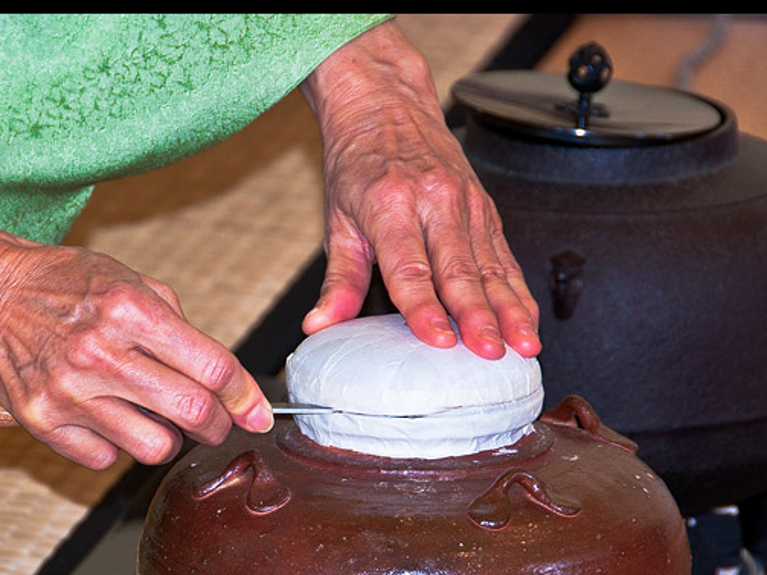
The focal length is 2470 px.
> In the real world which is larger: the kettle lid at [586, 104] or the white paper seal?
kettle lid
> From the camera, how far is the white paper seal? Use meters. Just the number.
1.18
